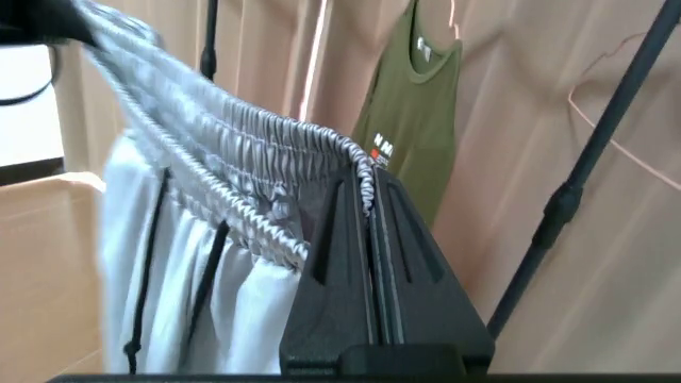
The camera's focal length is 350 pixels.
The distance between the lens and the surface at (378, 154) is 543mm.
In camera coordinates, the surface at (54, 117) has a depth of 1538mm.
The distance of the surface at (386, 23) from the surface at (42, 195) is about 1702mm.
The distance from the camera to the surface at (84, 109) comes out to 1403mm.
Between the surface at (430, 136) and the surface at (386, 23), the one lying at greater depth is the surface at (386, 23).
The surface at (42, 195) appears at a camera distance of 1532mm.
